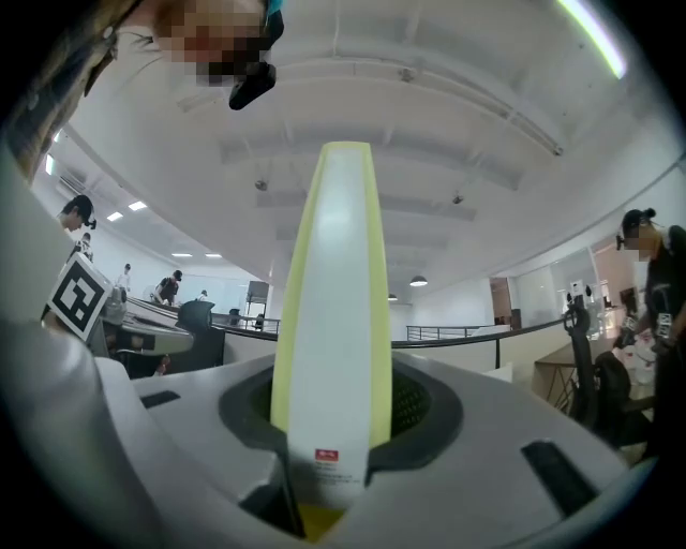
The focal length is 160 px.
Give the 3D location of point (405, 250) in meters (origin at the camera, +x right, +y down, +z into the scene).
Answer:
(1.951, -0.645, 4.873)

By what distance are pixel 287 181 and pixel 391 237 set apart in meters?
3.112

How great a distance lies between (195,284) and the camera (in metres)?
5.184

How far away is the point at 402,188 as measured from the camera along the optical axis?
9.663 feet

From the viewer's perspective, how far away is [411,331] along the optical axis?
271.67 inches

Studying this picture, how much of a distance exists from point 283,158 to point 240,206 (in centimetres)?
151.9

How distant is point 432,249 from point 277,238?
4955 mm

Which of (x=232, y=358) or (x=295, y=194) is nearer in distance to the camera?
(x=232, y=358)

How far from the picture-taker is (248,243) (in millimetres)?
3715

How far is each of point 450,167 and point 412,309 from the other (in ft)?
20.984

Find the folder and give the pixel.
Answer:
(328, 323)

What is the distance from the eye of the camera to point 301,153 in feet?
7.210

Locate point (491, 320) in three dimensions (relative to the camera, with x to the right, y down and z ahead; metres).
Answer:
(3.657, 1.218, 3.087)

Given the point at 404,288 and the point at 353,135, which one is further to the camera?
the point at 404,288

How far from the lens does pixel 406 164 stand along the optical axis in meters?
2.324

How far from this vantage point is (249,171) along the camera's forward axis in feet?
8.204

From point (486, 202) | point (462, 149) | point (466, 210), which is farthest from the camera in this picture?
point (466, 210)

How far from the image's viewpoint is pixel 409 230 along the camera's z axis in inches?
164.50
